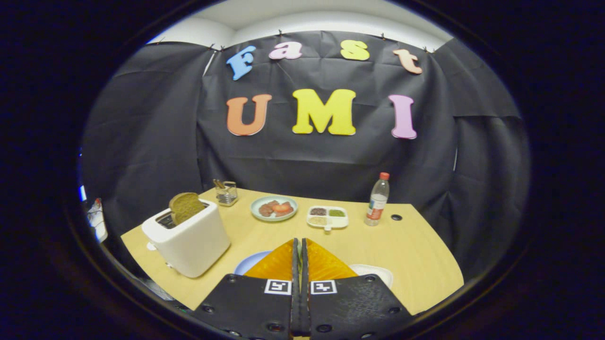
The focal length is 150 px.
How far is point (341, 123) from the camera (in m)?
0.799
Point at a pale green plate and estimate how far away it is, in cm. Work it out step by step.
Pixel: (257, 212)
Edges: (250, 208), (297, 208)
Size in pixels = 297 - 250 = 47 px
True size ≈ 20.2 cm
Depth = focal length × true size / size in pixels = 150 × 20.2 / 47 = 64.5 cm
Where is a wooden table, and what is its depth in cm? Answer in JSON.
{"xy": [406, 245], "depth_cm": 37.3}
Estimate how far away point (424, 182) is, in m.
0.760
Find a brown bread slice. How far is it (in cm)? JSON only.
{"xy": [185, 207], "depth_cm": 25.9}
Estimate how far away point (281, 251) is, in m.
0.113
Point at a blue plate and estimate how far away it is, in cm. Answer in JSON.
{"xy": [249, 263], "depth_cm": 30.4}
